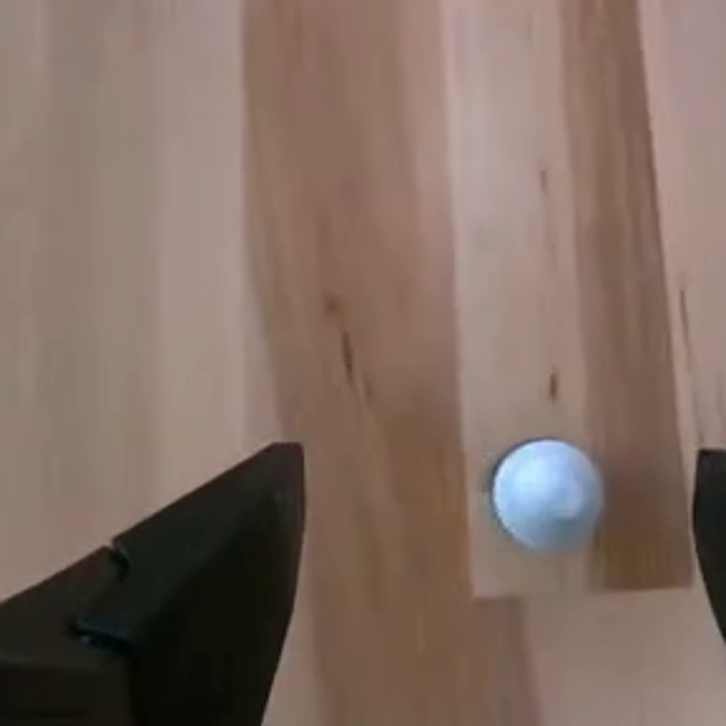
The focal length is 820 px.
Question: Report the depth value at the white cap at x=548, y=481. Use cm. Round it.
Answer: 13

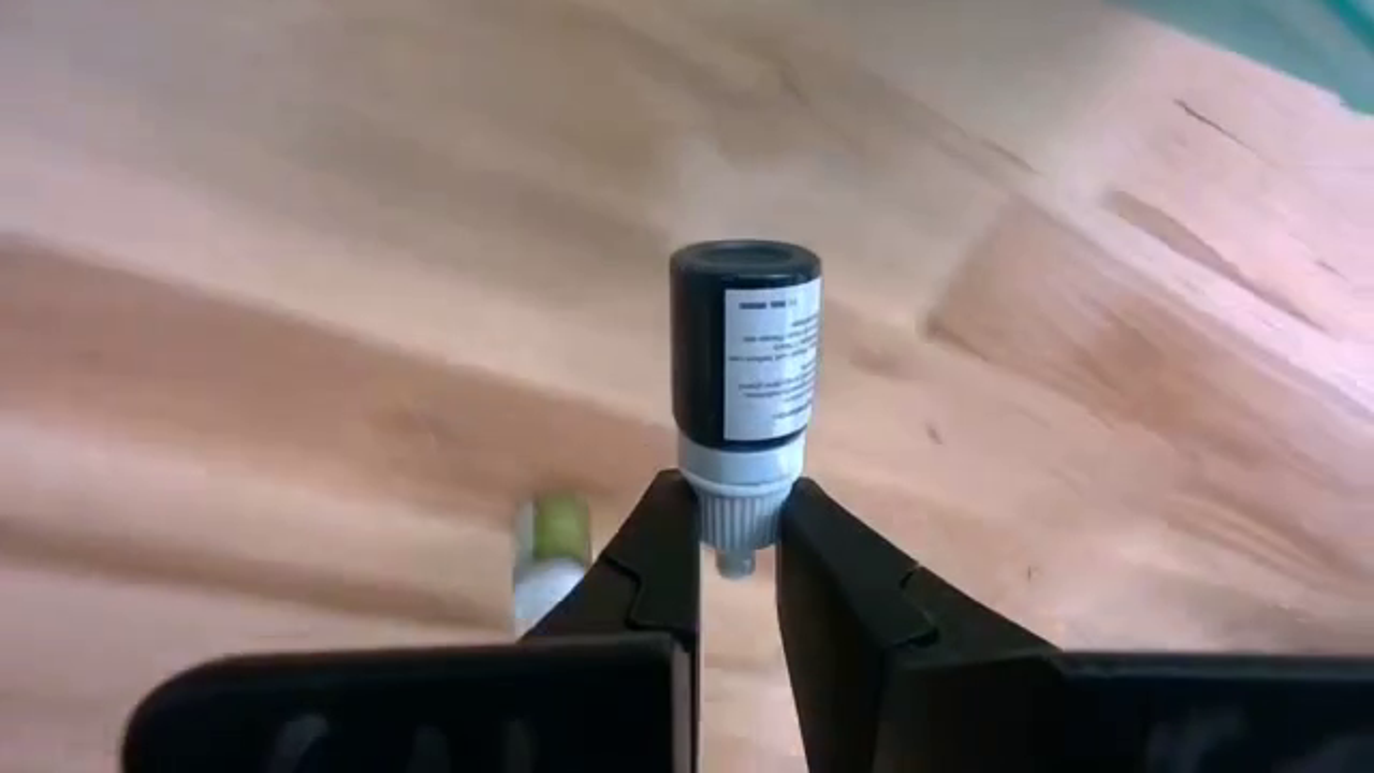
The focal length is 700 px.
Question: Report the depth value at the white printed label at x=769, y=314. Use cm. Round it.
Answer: 8

